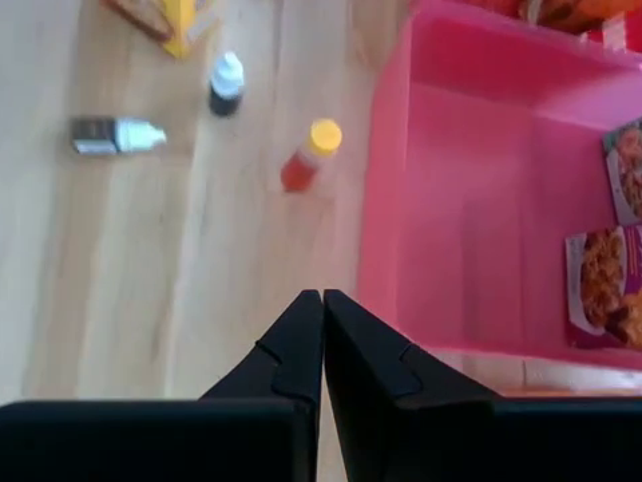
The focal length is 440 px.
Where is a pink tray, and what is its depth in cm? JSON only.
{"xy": [500, 95], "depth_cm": 30.5}
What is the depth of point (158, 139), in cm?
24.8
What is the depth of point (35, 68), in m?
0.251
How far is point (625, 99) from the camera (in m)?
0.294
